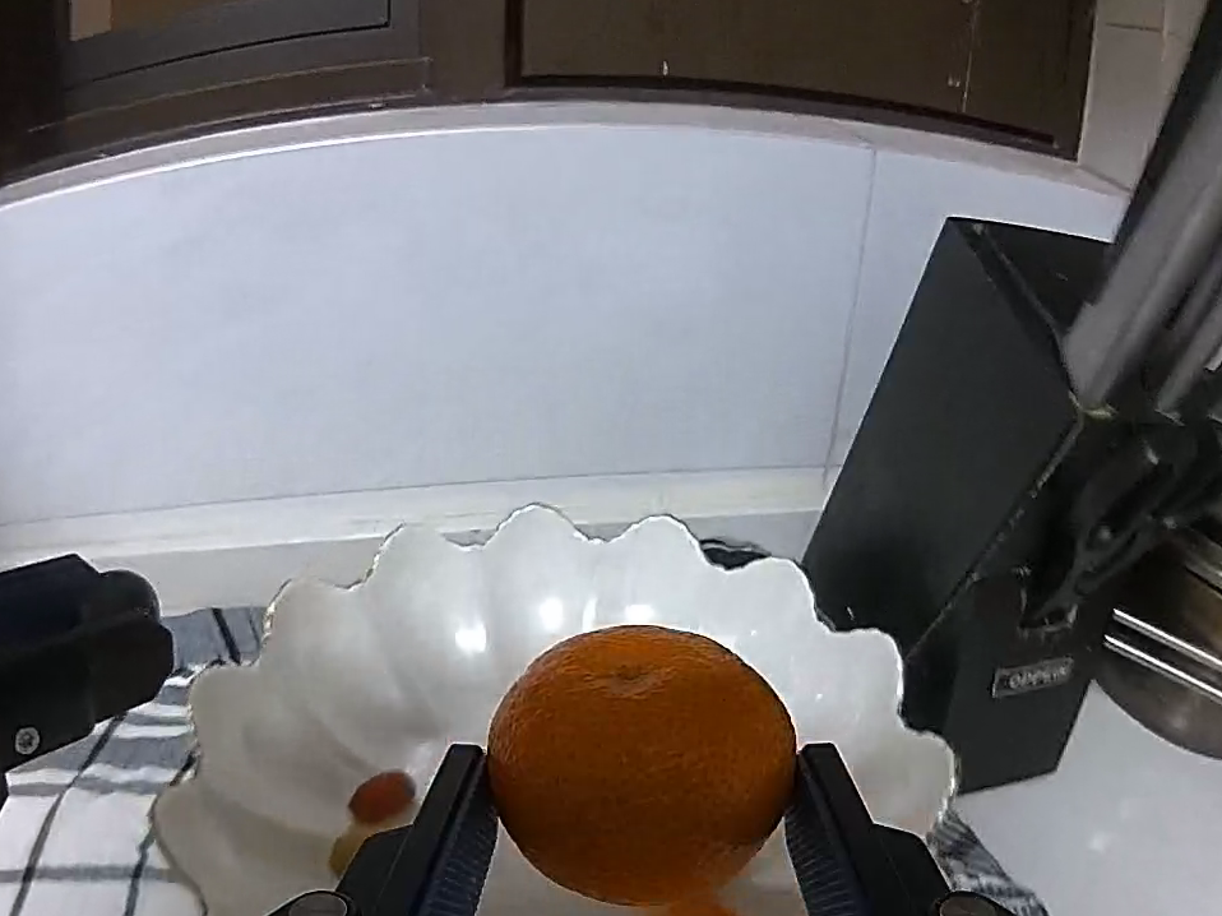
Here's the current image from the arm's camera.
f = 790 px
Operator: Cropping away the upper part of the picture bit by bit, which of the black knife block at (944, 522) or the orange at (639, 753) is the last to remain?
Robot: the orange
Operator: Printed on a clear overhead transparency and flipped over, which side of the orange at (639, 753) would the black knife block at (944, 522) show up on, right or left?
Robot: left
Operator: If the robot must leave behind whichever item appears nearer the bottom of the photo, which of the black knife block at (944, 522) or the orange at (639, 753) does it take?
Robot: the black knife block
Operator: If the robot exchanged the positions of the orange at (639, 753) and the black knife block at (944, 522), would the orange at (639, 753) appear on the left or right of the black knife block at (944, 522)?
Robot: right
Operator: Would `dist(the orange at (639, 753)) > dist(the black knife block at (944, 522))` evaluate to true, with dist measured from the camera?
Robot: no
